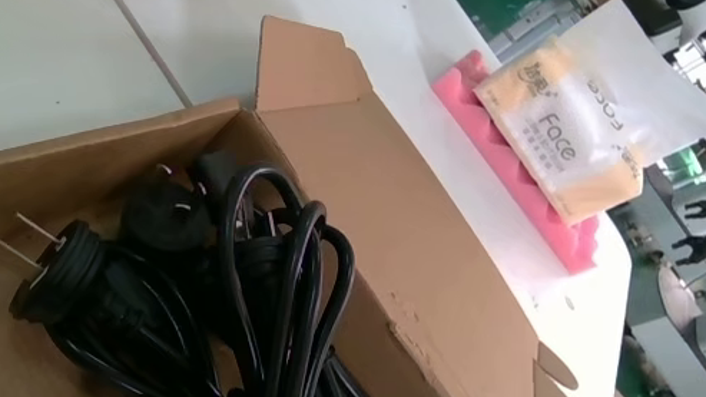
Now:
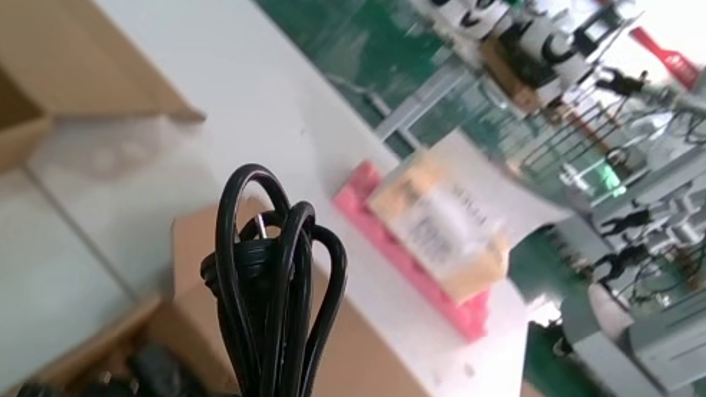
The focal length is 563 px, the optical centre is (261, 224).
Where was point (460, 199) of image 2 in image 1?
[595, 97]
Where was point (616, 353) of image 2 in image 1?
[680, 342]
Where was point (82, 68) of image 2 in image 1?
out of view
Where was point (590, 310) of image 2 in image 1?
[658, 294]
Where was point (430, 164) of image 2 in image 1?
[563, 49]
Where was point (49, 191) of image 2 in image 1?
out of view
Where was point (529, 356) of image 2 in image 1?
hidden
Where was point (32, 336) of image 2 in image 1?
[65, 130]
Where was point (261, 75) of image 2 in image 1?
out of view
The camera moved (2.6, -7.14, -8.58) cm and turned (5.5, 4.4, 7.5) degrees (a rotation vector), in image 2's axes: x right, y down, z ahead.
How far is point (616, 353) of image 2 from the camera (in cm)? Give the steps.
Match in image 1: (680, 342)
Lens distortion: small
With the camera's turn undone = (680, 342) rotated by (-5.5, -4.4, -7.5) degrees = (638, 340)
Parallax in x = 638 - 616 = 22 px
Pixels from centre = 638 - 261 = 377 px
Depth = (focal length * move right - pixels from centre * move ahead) / parallax = (563 * 2.6 - 377 * (-8.58)) / 22 = (1463.8 - (-3234.66)) / 22 = 4698.46 / 22 = 213.6 cm
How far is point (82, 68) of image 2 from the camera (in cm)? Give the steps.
Match in image 1: out of view, so can't triangulate
Estimated depth: about 47.9 cm
